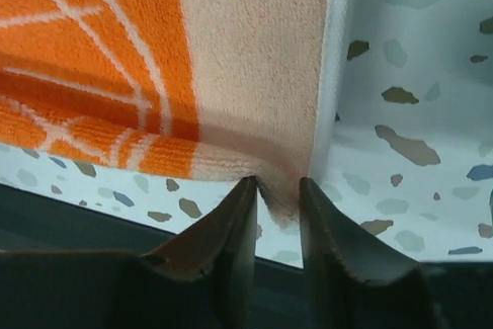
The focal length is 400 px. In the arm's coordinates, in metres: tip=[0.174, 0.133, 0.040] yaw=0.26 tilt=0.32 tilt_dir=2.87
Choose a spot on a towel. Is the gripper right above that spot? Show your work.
Towel: pixel (153, 31)
Spot straight below the gripper: (290, 154)
Gap right in the picture ≈ -0.050 m
Gap up in the picture ≈ 0.049 m
Picture right, in the arm's axes = (cos(yaw), sin(yaw)) = (cos(0.26), sin(0.26)) = (0.966, 0.257)
Picture up, in the arm's axes = (-sin(yaw), cos(yaw)) = (-0.257, 0.966)
Move = gap right · picture right + gap up · picture up = -0.050 · (0.966, 0.257) + 0.049 · (-0.257, 0.966) = (-0.061, 0.034) m
New position = tip + move = (0.174, 0.133) + (-0.061, 0.034) = (0.113, 0.167) m
Distance to move = √((-0.061)² + 0.034²) = 0.070 m
Lined up (within 0.02 m)? 0.070 ≥ 0.02, so no
